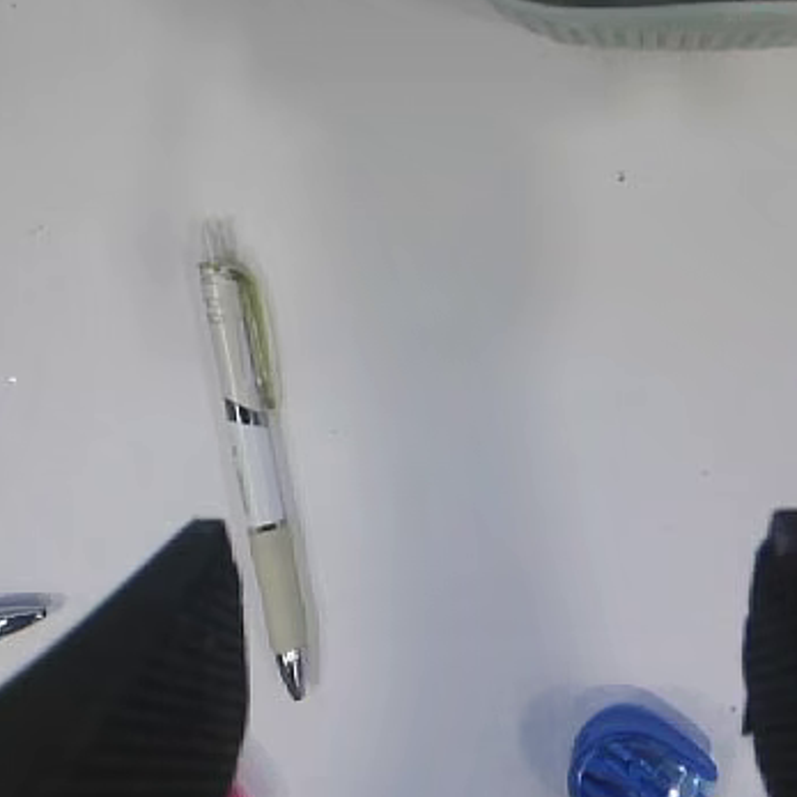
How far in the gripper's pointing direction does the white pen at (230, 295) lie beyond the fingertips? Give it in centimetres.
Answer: 22.3 centimetres.
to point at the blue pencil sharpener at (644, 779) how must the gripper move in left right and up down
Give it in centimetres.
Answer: Adjust 4.7 centimetres right and 18.7 centimetres down.
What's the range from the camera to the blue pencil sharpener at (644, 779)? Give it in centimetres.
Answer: Depth: 32.8 centimetres.
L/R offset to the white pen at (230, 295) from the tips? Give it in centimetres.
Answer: Close to 7.6 centimetres left.
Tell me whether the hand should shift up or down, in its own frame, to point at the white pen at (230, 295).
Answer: It's down in the gripper's frame.
